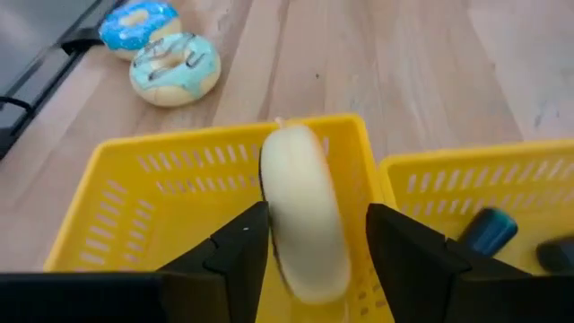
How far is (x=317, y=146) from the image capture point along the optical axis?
11.9cm

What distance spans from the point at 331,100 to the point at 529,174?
0.144 meters

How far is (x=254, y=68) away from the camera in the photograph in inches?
11.06

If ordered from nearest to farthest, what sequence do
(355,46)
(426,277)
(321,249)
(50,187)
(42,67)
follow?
1. (426,277)
2. (321,249)
3. (50,187)
4. (355,46)
5. (42,67)

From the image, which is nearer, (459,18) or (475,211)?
(475,211)

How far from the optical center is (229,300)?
0.061 m

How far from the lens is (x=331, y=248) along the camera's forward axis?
0.105 metres

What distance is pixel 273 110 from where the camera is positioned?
0.246 m

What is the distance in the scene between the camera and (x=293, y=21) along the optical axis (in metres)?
0.320

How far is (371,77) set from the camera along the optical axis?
254 mm

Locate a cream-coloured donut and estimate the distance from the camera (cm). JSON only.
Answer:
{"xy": [303, 208], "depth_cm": 10.4}

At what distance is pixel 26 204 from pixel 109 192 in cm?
11.4

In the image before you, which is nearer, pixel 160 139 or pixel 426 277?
pixel 426 277

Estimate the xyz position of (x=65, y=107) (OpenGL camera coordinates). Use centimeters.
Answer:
(-21.9, 5.6, -28.2)

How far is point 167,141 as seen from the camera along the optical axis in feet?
0.542

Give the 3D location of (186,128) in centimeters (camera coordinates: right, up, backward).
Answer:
(-8.6, 3.0, -24.6)

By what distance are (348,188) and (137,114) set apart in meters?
0.209

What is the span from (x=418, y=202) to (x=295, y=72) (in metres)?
0.168
